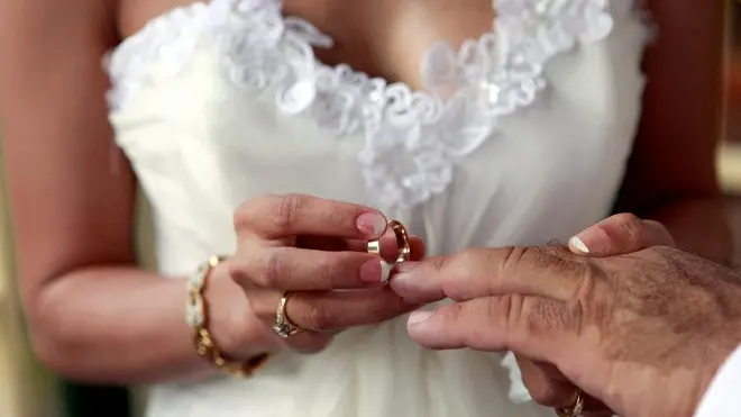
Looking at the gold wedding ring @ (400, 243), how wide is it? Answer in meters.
About 0.02 m across.

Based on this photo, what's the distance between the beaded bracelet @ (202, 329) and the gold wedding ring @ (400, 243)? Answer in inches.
Looks like 5 in.

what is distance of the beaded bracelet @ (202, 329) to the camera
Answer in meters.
The camera is 0.65 m from the beaded bracelet @ (202, 329).

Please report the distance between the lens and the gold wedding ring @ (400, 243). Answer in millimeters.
Roughly 569 mm.

